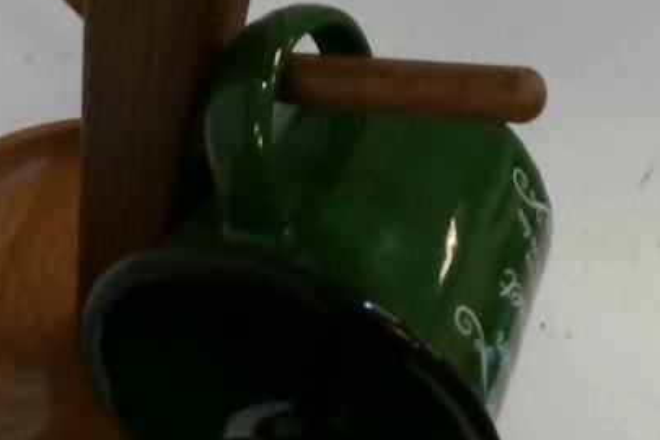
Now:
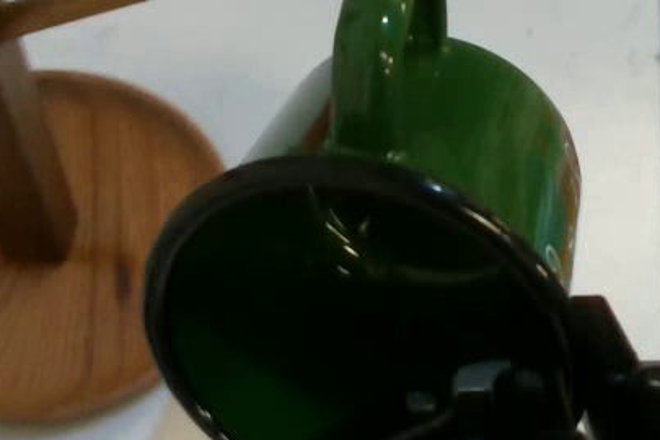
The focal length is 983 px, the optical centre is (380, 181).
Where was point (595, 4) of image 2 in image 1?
out of view
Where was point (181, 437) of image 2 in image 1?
out of view
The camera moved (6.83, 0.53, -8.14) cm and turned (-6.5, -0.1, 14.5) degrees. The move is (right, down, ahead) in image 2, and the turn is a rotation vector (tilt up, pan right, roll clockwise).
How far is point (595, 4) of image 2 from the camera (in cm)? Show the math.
In image 1: out of view, so can't triangulate
Estimated depth ≈ 48.9 cm
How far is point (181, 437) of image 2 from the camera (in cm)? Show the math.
In image 1: out of view, so can't triangulate
Estimated depth ≈ 35.6 cm
